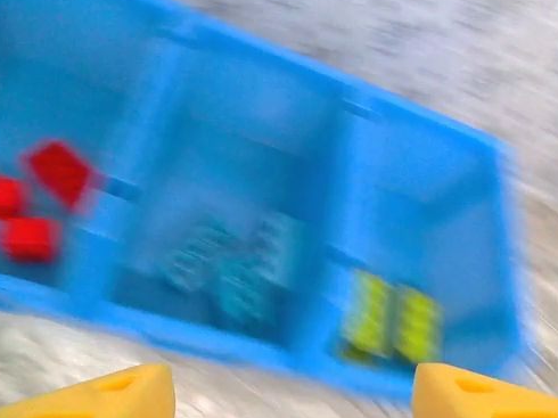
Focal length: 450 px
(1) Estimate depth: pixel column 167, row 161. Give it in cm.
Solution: Approx. 41.0cm
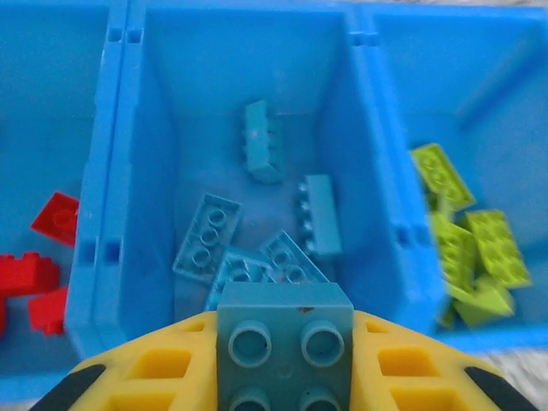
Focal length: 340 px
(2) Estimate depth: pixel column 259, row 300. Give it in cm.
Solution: Approx. 8.1cm
